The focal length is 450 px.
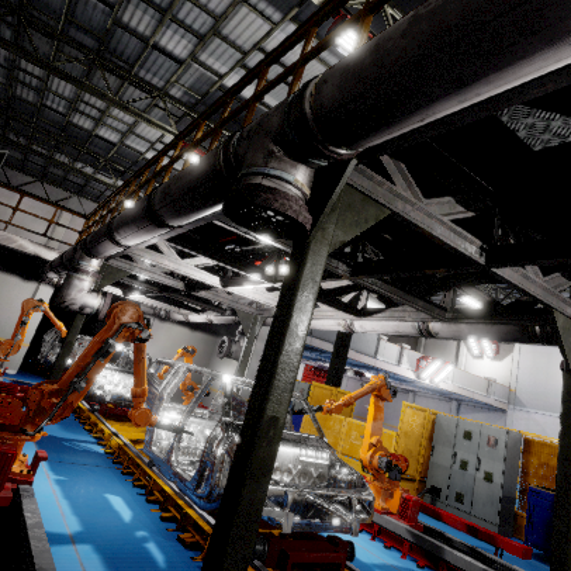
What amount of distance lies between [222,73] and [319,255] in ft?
34.3

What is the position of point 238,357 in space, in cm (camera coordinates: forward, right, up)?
(1256, -120, -188)

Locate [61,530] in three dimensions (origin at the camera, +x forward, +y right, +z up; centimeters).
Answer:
(510, -224, -245)

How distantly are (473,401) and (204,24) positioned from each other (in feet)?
85.2

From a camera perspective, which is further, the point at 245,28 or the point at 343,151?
the point at 245,28

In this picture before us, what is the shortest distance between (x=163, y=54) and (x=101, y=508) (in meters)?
10.4

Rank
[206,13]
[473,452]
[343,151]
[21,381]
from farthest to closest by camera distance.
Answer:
[21,381]
[473,452]
[206,13]
[343,151]

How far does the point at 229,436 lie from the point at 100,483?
2.70 meters

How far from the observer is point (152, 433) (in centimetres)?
711

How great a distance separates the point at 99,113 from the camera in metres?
16.0

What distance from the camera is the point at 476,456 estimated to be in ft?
35.4

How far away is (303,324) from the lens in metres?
2.95

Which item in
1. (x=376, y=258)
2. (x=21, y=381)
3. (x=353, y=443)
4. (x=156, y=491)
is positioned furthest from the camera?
(x=21, y=381)

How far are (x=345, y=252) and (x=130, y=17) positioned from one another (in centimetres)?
824

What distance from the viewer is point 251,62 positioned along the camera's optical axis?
11.0 metres

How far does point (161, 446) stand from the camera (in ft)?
24.3

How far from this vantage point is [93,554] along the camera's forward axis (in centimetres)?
473

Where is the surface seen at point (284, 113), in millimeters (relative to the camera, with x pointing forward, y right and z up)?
(2682, 3, 1066)

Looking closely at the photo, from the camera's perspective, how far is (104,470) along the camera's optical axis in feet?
25.4

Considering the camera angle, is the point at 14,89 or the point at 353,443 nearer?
the point at 353,443

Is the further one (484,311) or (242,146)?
(484,311)

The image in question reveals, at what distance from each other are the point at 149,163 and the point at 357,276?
5.74 meters

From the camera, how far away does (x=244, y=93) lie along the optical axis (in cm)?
1234
